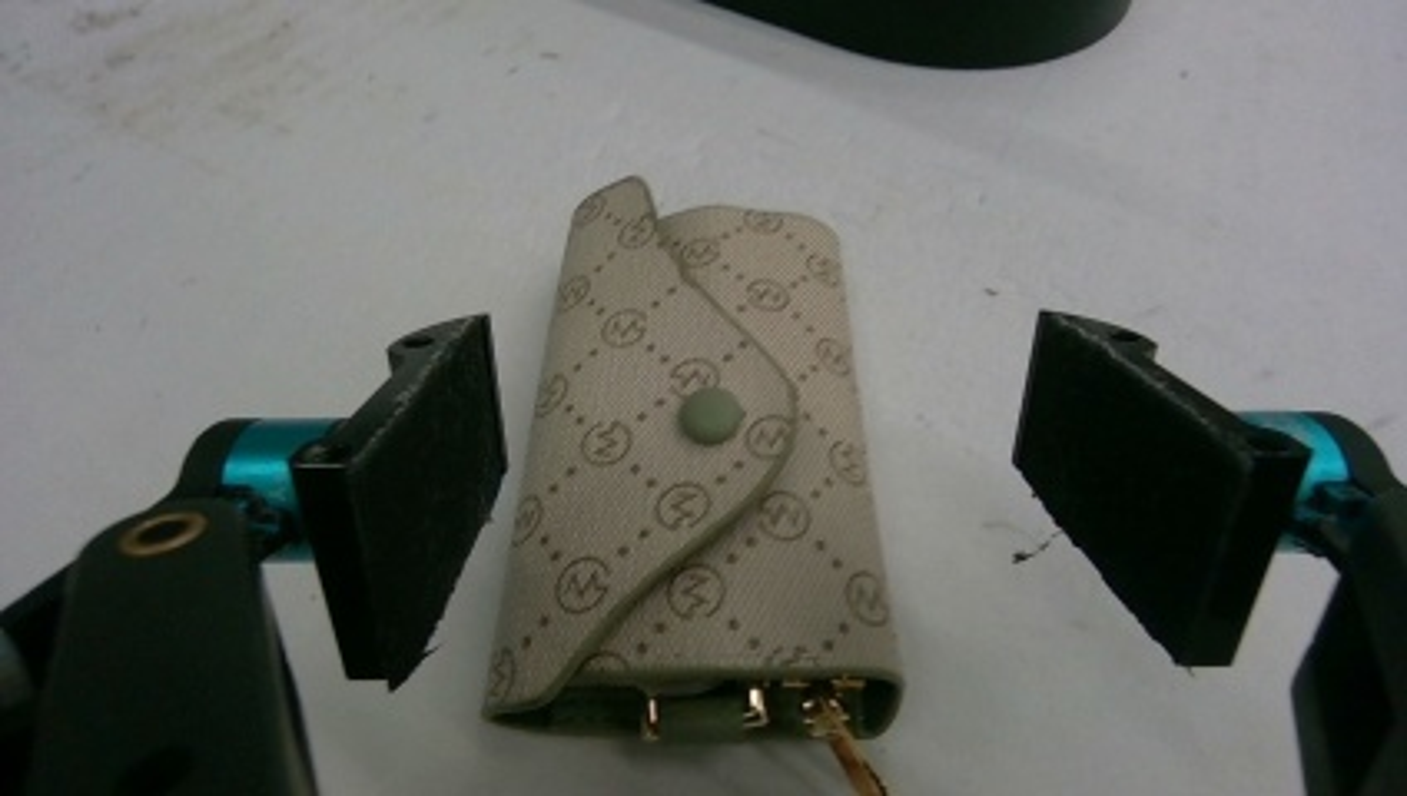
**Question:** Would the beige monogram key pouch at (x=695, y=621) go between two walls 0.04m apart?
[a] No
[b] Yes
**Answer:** a

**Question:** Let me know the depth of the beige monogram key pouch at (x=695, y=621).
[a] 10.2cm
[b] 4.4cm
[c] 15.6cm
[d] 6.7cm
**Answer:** a

